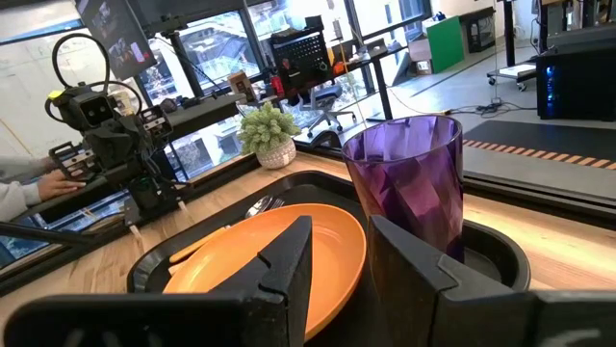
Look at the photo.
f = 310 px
Given the tray at 495,254 and the purple cup at 398,162, the closer one to the gripper is the purple cup.
